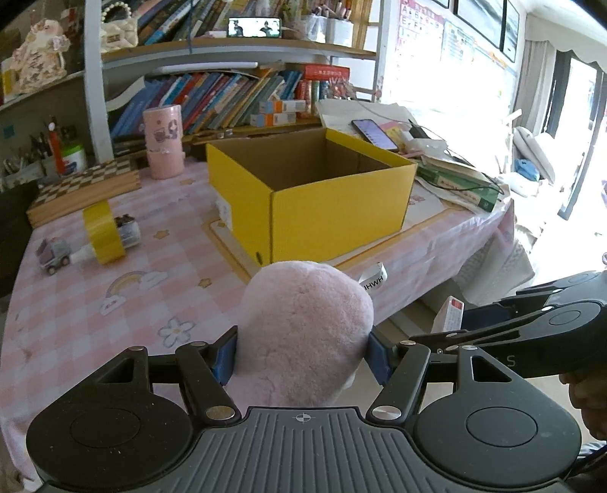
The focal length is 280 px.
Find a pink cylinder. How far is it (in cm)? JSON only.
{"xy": [163, 122], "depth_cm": 49.4}
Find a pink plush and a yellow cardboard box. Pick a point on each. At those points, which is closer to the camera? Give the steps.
Pink plush: pixel (306, 317), depth ≈ 11.9 cm
Yellow cardboard box: pixel (317, 194), depth ≈ 29.2 cm
Compare the depths: 11.9 < 29.2
Closer: pink plush
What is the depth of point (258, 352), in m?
0.114
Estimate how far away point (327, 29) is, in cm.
68.0
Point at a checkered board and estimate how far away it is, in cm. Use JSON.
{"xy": [98, 173], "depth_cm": 49.5}
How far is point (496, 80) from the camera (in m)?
1.866
